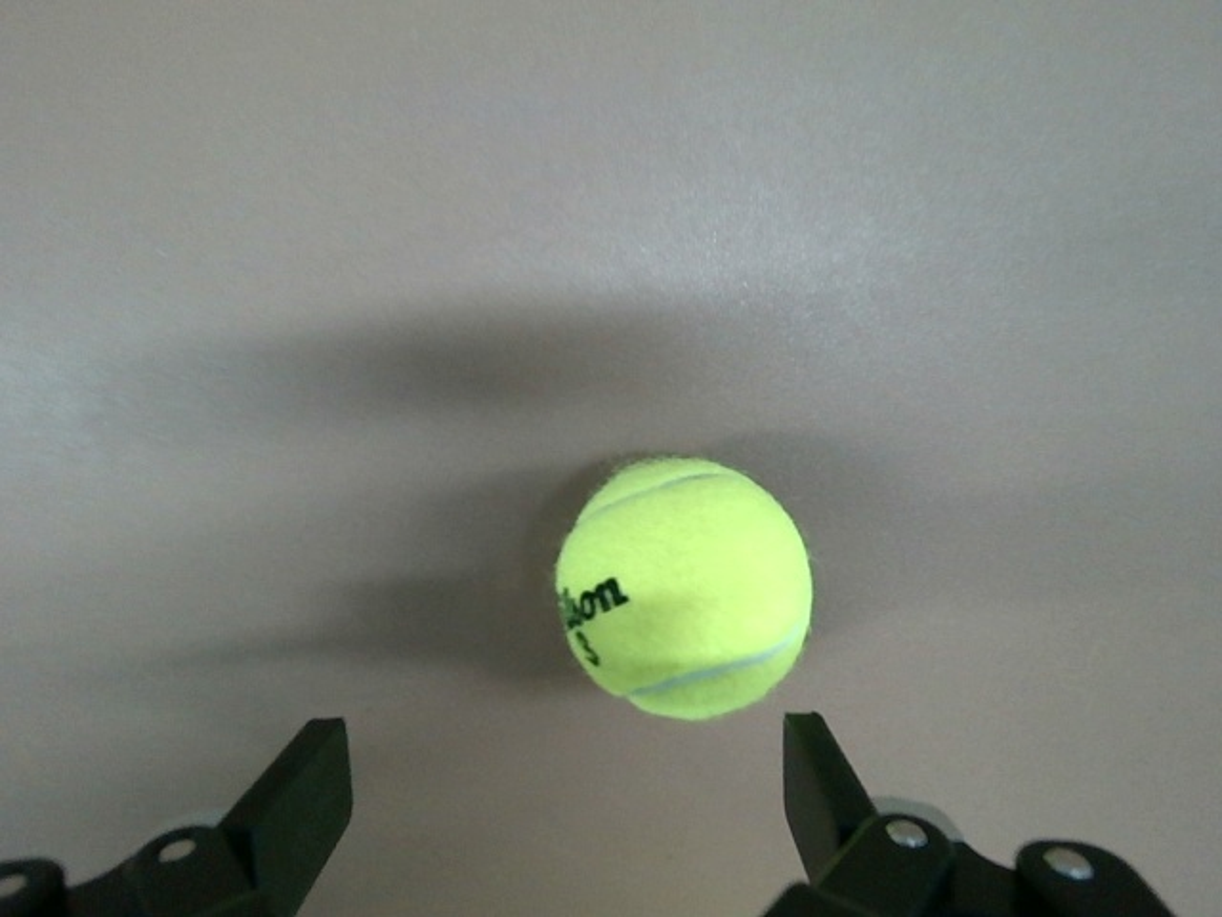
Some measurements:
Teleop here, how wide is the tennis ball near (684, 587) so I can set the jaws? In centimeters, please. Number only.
6.5
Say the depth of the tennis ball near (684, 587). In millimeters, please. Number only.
172
